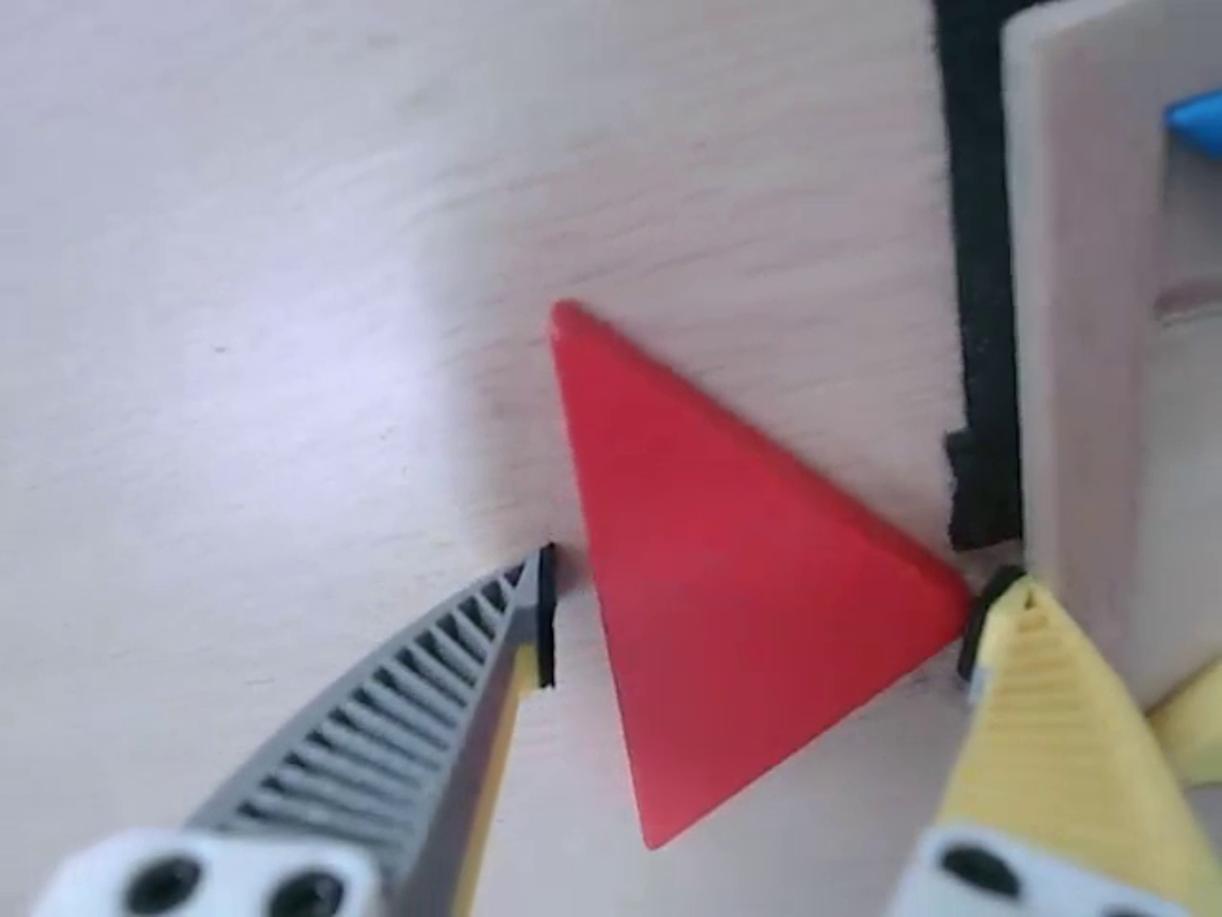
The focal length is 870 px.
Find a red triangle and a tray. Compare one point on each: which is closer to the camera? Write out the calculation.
Red triangle: at (736, 595), depth ≈ 11.5 cm
Tray: at (1089, 287), depth ≈ 8.8 cm
Compare the depths: 8.8 < 11.5
Closer to the camera: tray
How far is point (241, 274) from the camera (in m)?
0.09
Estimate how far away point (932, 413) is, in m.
0.10
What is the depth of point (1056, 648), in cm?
10.0
